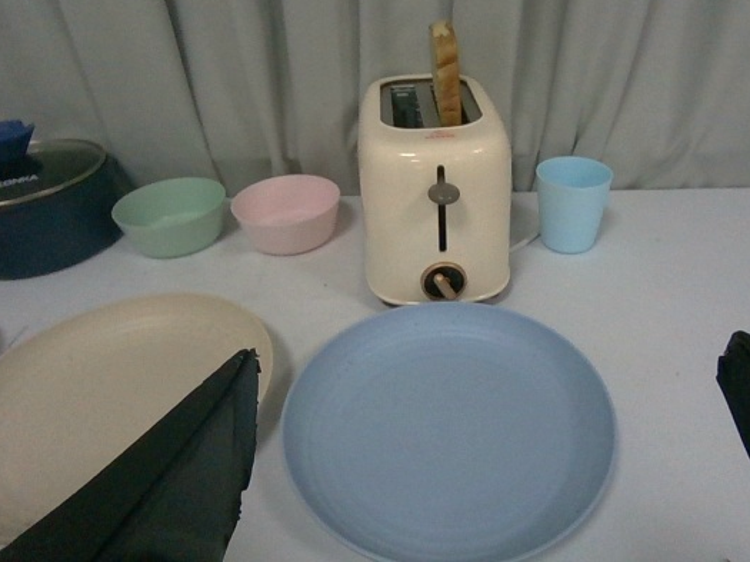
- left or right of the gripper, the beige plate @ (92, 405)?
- Looks like left.
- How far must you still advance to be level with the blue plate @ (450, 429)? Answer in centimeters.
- Looks like 19.5 centimeters.
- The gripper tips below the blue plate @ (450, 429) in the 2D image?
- No.
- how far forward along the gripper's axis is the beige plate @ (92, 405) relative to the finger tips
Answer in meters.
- 0.220 meters ahead.
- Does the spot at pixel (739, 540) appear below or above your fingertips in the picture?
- In the picture, the spot at pixel (739, 540) is below the fingertips.
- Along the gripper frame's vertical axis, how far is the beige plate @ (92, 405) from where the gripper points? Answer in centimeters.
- Move 25.7 centimeters down.
